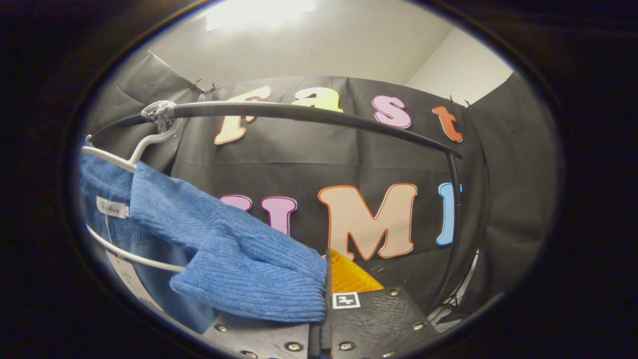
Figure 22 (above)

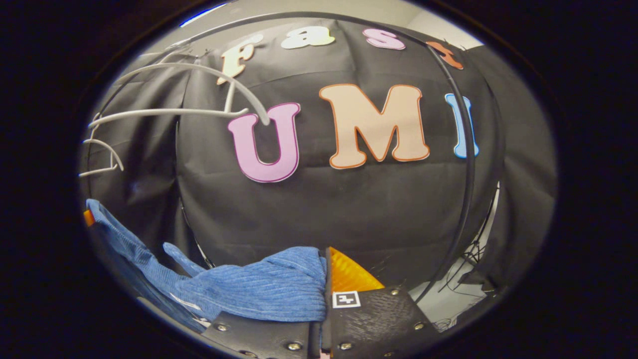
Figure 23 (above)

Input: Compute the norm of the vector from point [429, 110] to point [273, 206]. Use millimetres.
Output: 689
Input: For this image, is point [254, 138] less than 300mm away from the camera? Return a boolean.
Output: False
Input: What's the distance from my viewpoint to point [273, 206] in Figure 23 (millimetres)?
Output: 544
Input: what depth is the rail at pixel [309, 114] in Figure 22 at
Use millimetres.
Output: 151
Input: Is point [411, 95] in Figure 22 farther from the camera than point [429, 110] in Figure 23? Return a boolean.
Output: True
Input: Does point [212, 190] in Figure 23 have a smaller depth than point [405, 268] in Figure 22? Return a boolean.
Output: False
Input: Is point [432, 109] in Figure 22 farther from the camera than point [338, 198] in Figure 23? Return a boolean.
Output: True
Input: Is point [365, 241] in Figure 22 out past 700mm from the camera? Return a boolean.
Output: False
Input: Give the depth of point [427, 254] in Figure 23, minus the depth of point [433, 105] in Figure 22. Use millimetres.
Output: -154
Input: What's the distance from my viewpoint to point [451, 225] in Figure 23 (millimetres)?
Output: 472
